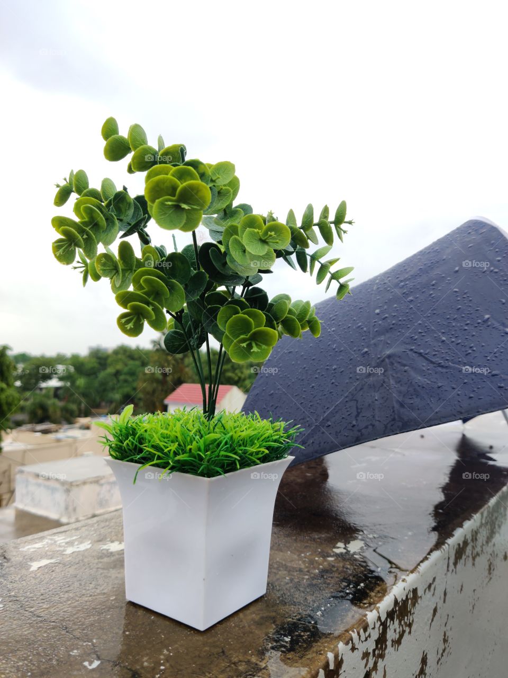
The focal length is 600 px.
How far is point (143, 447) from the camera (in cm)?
35.3
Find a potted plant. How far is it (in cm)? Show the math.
Pixel: (193, 305)
Edge pixels: (181, 146), (210, 622)
Size in pixels = √((210 - 181)² + (622 - 146)²) = 477 px
Real size ≈ 27.4 cm
Depth = focal length · real size / size in pixels = 600 · 27.4 / 477 = 34.5 cm
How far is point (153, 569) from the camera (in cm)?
36.1
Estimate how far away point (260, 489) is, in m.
0.37
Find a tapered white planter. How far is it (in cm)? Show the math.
Pixel: (197, 538)
Edge pixels: (125, 590), (292, 460)
Size in pixels = √((292 - 125)² + (590 - 460)²) = 212 px
Real size ≈ 12.4 cm
Depth = focal length · real size / size in pixels = 600 · 12.4 / 212 = 35.1 cm
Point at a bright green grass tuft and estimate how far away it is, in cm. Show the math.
Pixel: (198, 440)
Edge pixels: (101, 440), (300, 446)
Size in pixels = √((300 - 101)² + (446 - 440)²) = 199 px
Real size ≈ 11.8 cm
Depth = focal length · real size / size in pixels = 600 · 11.8 / 199 = 35.6 cm
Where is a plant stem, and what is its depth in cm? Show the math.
Pixel: (195, 363)
Edge pixels: (181, 316), (205, 413)
Size in pixels = √((205 - 181)² + (413 - 316)²) = 100 px
Real size ≈ 6.4 cm
Depth = focal length · real size / size in pixels = 600 · 6.4 / 100 = 38.4 cm
